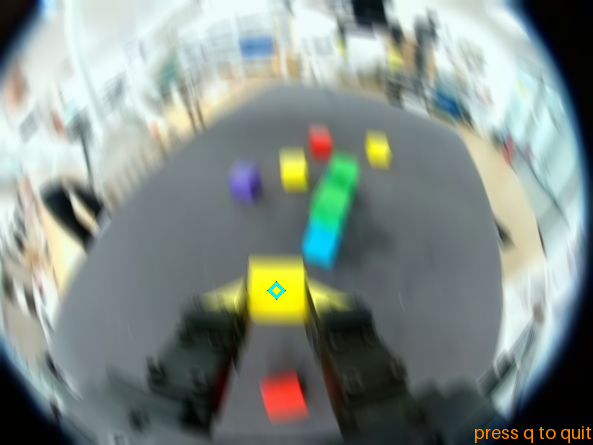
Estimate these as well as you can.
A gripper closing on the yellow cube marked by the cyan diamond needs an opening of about 3cm.
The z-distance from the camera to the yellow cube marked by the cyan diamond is 10cm.
